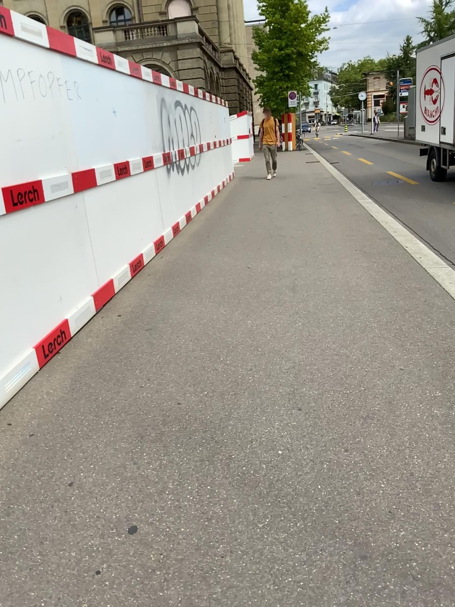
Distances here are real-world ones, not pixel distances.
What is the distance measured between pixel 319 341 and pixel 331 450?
1.19 metres

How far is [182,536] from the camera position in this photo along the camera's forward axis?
1807 millimetres

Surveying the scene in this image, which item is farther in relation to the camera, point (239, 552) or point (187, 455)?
point (187, 455)

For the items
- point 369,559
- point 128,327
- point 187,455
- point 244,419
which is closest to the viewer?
point 369,559

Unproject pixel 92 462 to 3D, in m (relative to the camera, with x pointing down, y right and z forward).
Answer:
(0.72, -0.61, 2.24)

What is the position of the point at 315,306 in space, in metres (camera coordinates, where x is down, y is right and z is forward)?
(0.03, 0.69, 3.98)

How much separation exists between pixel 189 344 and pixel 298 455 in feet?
4.60

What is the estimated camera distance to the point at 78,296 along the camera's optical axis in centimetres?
390

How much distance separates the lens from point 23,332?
3105 millimetres

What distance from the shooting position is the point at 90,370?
3129 mm

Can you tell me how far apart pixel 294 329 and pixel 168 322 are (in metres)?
0.96

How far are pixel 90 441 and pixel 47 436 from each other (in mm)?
227

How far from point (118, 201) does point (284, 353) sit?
2.60m

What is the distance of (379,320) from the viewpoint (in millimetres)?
3643

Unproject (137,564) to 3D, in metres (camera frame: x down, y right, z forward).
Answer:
(0.89, -0.31, 1.70)

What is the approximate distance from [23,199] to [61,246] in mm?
567

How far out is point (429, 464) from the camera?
2111mm

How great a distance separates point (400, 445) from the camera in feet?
7.34

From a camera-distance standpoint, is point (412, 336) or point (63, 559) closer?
point (63, 559)

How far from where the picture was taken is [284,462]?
217 cm

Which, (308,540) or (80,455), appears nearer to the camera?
(308,540)

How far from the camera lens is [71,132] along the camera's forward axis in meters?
3.88

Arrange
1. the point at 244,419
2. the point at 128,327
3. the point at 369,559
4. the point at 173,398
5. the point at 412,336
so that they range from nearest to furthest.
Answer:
the point at 369,559 → the point at 244,419 → the point at 173,398 → the point at 412,336 → the point at 128,327
